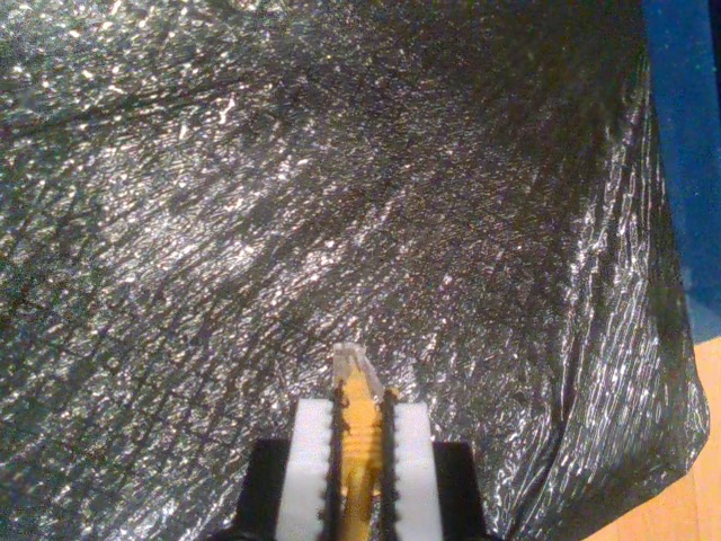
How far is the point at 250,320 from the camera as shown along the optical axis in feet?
0.79

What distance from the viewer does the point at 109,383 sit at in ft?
0.74

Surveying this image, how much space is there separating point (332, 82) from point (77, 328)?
0.12 m

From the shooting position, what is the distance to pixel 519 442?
278 mm

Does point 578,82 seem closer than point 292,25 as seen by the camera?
No

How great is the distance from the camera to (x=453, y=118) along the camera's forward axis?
0.26 m

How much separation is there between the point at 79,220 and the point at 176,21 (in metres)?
0.07

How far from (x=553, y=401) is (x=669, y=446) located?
6.8cm

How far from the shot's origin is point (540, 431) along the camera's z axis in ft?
0.92

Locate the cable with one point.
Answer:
(357, 423)

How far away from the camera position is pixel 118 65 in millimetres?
217

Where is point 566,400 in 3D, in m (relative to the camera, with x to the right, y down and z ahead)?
(0.081, 0.054, 0.283)

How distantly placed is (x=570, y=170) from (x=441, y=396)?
10.4 cm

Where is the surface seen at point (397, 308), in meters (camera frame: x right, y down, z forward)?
(0.011, 0.015, 0.257)

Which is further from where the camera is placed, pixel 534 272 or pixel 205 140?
pixel 534 272

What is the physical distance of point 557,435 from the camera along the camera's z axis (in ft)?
0.93

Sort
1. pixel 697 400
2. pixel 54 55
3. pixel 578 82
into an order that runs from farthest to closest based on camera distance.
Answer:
pixel 697 400
pixel 578 82
pixel 54 55

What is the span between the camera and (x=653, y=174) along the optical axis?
0.29 metres

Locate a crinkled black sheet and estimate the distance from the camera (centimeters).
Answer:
(282, 203), 23.9 centimeters
